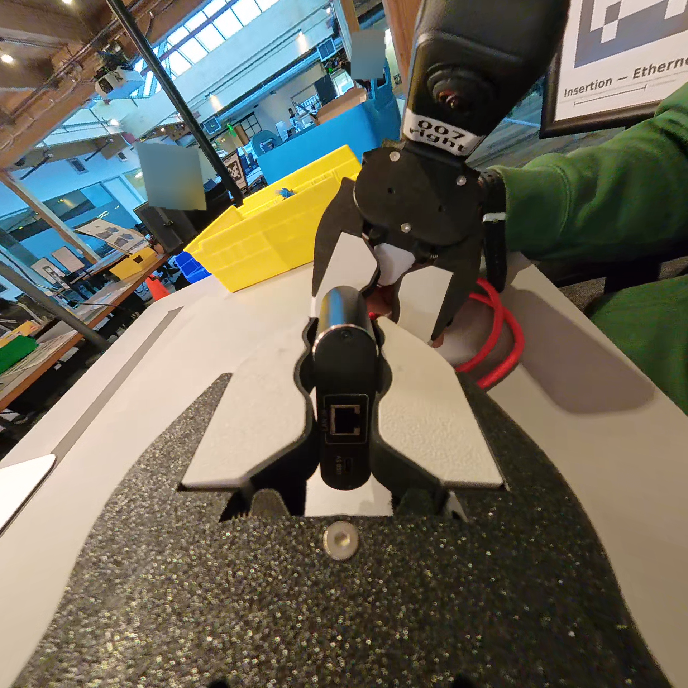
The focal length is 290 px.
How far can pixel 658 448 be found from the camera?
5.11 inches

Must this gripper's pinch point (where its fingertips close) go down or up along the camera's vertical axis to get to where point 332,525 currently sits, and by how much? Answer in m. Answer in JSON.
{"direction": "down", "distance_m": 0.043}

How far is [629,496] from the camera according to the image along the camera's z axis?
4.84 inches

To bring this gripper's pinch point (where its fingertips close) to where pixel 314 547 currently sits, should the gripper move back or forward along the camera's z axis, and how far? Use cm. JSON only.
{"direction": "back", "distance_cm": 9.5}

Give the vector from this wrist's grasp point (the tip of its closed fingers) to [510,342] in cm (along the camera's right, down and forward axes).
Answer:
(11.9, 0.9, 6.2)

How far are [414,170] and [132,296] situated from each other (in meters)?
2.439

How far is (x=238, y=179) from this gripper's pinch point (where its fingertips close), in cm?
301.8

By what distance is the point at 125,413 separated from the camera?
380 mm

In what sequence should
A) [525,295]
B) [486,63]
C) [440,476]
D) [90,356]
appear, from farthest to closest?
[90,356] > [525,295] > [486,63] > [440,476]

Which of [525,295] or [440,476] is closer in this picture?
[440,476]

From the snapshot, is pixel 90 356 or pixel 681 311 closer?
pixel 681 311

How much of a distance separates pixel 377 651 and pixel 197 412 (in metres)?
0.064

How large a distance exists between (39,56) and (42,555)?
295.28 inches

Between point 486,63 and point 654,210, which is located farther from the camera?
point 654,210

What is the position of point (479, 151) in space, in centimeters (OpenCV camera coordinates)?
(143.0, -203.6, 305.1)

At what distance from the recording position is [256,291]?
496 millimetres

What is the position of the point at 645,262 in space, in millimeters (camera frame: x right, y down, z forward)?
(317, -85, 303)

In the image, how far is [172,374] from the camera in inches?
15.91

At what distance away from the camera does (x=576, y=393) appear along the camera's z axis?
0.161 m

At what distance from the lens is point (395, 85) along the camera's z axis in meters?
2.153

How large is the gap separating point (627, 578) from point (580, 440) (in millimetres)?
55

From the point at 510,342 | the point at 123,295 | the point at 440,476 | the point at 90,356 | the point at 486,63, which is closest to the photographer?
the point at 440,476

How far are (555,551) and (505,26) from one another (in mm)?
131

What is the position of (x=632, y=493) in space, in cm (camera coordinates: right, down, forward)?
(12.3, 6.4, 12.3)

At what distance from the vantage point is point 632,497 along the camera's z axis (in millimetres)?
123

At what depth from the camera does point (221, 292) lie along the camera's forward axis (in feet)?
1.882

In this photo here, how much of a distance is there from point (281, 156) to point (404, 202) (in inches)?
33.78
